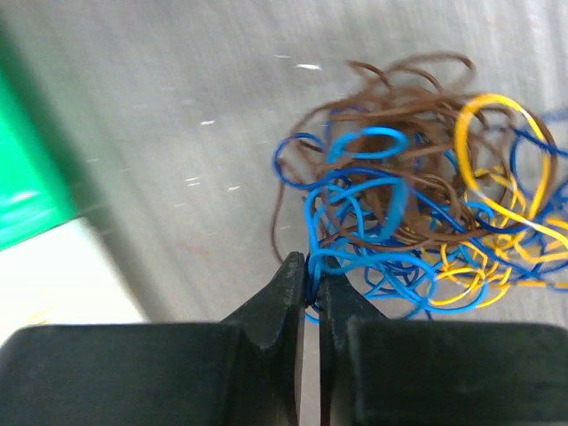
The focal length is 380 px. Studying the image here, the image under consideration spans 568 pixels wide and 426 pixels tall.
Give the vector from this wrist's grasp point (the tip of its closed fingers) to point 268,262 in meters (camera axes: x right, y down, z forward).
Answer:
(-0.018, 0.008, 0.062)

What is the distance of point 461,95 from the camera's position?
144 millimetres

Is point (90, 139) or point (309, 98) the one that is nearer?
point (309, 98)

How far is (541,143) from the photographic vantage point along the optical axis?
0.140m

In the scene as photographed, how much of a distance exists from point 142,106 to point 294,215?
9.3 cm

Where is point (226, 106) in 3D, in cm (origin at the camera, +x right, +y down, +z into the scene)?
(-2.6, -5.0, 18.3)

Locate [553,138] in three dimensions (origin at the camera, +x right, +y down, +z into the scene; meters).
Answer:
(0.105, -0.029, 0.141)

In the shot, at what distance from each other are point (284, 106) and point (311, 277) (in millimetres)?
85

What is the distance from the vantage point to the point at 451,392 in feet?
0.097

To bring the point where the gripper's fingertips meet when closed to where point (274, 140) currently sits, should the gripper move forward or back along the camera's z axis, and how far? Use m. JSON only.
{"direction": "forward", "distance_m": 0.033}

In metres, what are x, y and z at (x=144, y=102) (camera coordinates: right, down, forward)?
(-0.069, -0.055, 0.197)

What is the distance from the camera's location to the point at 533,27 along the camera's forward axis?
13.1cm

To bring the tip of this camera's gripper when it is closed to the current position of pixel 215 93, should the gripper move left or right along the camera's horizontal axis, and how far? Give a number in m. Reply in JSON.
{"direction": "left", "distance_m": 0.042}

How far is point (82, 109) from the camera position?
0.211 metres

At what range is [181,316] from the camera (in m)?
0.251

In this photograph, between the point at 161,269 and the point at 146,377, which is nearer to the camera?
the point at 146,377

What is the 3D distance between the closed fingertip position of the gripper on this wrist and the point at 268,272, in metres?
0.069

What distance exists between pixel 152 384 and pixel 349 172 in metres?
0.116

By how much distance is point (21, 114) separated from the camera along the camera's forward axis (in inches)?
7.81

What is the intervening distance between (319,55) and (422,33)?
1.65 inches

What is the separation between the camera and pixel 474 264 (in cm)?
14.5

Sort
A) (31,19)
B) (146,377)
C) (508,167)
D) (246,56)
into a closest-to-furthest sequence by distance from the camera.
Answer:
(146,377)
(508,167)
(246,56)
(31,19)

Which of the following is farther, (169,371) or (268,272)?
(268,272)

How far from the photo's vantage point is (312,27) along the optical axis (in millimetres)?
156

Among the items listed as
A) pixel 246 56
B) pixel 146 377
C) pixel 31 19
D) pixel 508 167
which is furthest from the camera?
pixel 31 19

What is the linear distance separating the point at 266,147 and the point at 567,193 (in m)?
0.131

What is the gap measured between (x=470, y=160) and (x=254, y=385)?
0.129 meters
